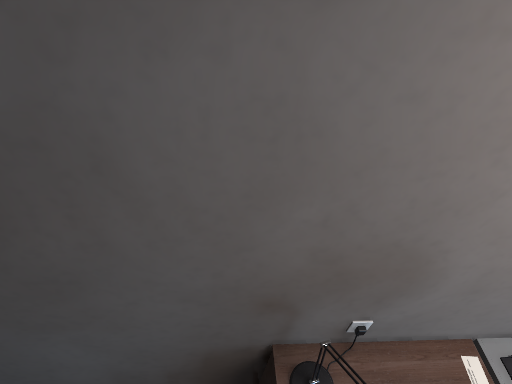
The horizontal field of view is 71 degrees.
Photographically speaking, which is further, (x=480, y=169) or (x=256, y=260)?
(x=256, y=260)

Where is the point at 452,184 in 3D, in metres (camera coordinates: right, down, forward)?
(0.476, -0.018, 0.865)

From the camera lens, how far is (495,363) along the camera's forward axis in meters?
1.511

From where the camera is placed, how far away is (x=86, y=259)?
0.954 meters

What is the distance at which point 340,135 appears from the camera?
0.733m

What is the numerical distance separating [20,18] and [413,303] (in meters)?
1.369

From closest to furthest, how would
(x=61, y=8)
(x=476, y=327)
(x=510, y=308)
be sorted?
(x=61, y=8) → (x=510, y=308) → (x=476, y=327)

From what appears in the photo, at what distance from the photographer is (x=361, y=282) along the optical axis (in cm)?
115.9

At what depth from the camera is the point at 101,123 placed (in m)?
0.667

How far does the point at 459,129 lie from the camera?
2.451ft

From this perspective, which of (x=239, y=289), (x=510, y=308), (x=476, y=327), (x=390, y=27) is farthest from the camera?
(x=476, y=327)

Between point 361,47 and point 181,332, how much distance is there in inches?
44.38

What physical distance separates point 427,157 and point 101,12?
2.276 feet

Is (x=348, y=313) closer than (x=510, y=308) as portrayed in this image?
Yes

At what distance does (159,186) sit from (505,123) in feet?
2.454

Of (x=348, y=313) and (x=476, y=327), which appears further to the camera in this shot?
(x=476, y=327)

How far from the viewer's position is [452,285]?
122.4 centimetres

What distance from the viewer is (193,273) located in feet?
3.420

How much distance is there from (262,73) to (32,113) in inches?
16.47

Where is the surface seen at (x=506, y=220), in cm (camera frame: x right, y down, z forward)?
(69.2, 7.9, 98.6)

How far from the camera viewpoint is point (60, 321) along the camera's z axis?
117.6 cm

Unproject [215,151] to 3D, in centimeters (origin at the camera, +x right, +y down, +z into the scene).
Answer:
(-8.3, -8.3, 73.5)

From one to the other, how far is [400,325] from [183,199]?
108.3 cm
